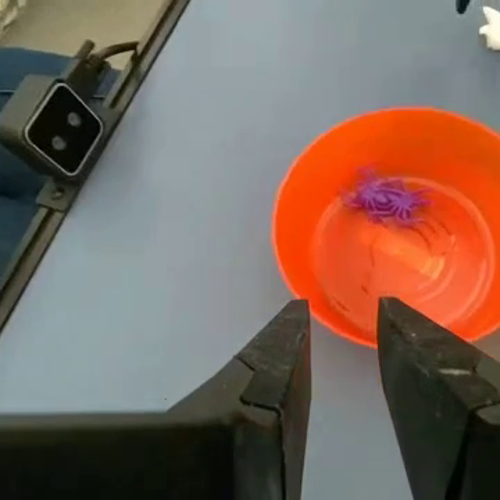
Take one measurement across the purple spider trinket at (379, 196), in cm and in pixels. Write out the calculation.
True size: about 3.4 cm
Edge pixels: (357, 185), (414, 214)
Size in the image = sqrt((414 - 357)^2 + (214 - 185)^2) = 64 px
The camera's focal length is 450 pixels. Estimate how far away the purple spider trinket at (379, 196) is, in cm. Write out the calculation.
Depth = focal length * true size / size in the image = 450 * 3.4 / 64 = 23.9 cm
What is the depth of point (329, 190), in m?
0.242
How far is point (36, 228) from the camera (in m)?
0.279
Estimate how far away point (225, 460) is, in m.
0.035
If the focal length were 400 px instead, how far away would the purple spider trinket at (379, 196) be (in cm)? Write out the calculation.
Depth = focal length * true size / size in the image = 400 * 3.4 / 64 = 21.2 cm
